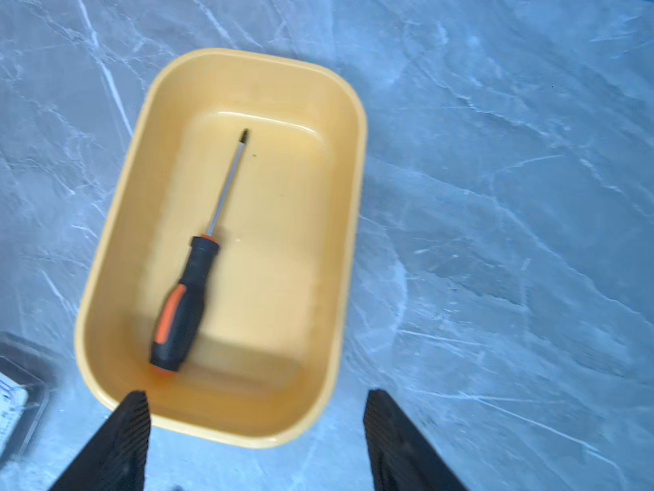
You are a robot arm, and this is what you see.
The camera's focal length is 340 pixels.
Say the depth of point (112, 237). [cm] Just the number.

21.4

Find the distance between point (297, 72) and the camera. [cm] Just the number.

26.0

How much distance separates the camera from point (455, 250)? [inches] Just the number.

12.2

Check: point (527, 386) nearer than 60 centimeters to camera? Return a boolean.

true

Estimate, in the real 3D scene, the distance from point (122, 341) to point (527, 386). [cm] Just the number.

31.1

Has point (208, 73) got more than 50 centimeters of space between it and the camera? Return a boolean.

false

